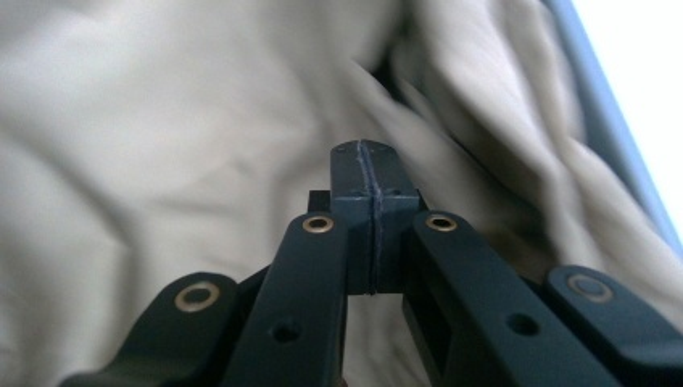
Q: How far back from the lens is the surface at (x=435, y=216)? (in millimeters) Digits only.
A: 82
Q: the depth at the bin wall at pixel (x=612, y=137)? (in millimeters) Digits only.
A: 158
Q: Judging from the image, how far is the surface at (x=591, y=29) from the bin wall at pixel (x=612, y=137)? (in millimeters) Digits only.
A: 51
Q: Give me the depth of the surface at (x=649, y=126). (in millimeters) Digits only.
A: 162
Q: Quick one: depth of the surface at (x=438, y=349)? (in millimeters) Digits only.
A: 70
Q: Find the depth of the surface at (x=630, y=76). (in millimeters) Digits only.
A: 161
Q: How much distance separates the camera from the surface at (x=661, y=78)? (in millimeters) Digits only.
A: 162
